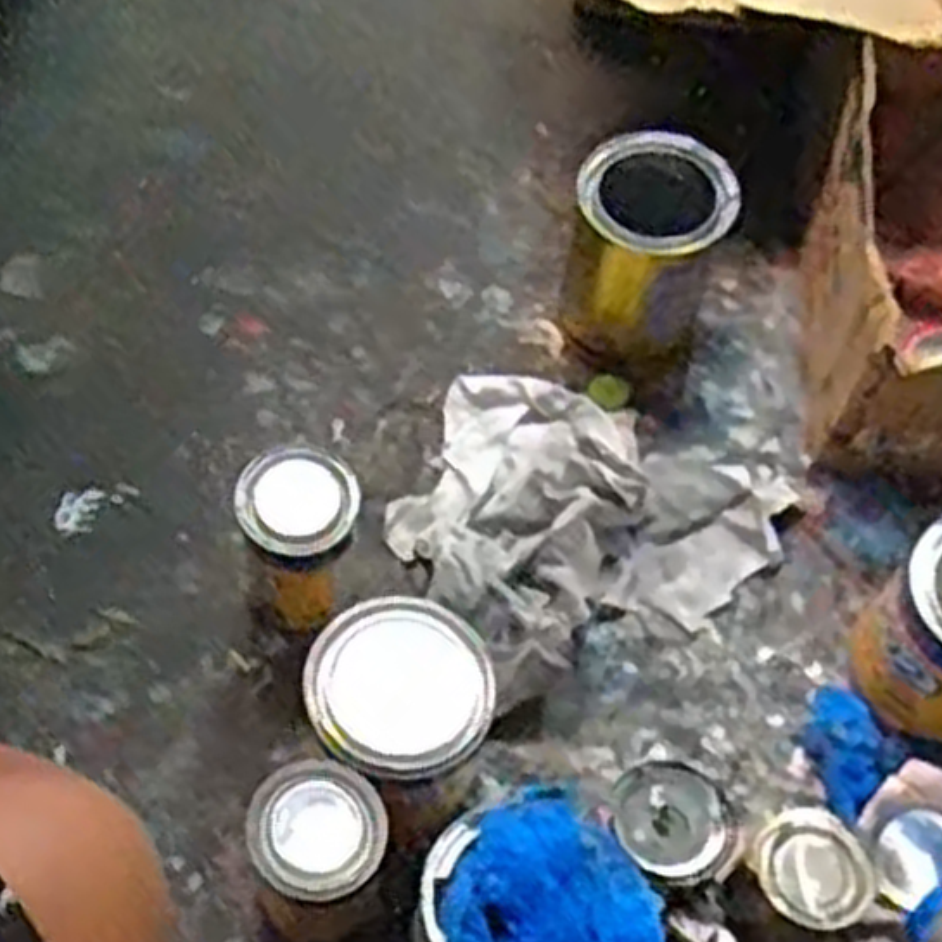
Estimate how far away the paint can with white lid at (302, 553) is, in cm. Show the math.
Edge pixels: (299, 447), (299, 637)
Real size ≈ 12.2 cm
Size in the image = 637 - 447 = 190 px
Focal length ≈ 1380 px
Distance from the camera = focal length × real size / size in the image = 1380 × 12.2 / 190 = 88.6 cm
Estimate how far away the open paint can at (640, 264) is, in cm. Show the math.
Edge pixels: (646, 129), (646, 367)
Real size ≈ 16.9 cm
Size in the image = 367 - 129 = 238 px
Distance from the camera = focal length × real size / size in the image = 1380 × 16.9 / 238 = 98.0 cm
